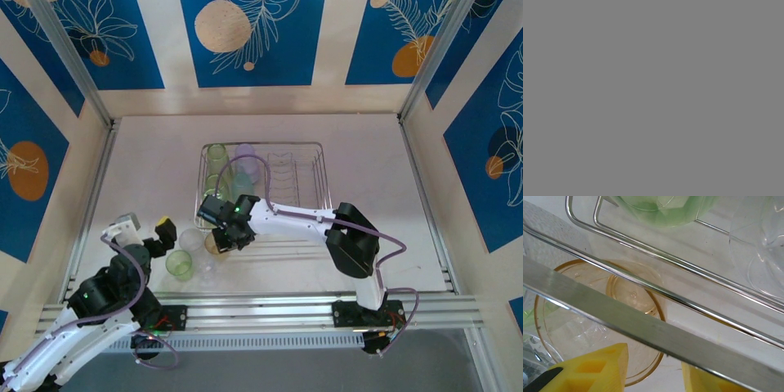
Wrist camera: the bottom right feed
Input: What's the approach-axis offset to the amber cup located at x=627, y=298 from the fingertips? I need it in meters.
Output: 0.071 metres
Input: Where does the amber cup located at x=627, y=298 sit laterally compared with the fingertips? I need it in meters.
Output: 0.027 metres to the left
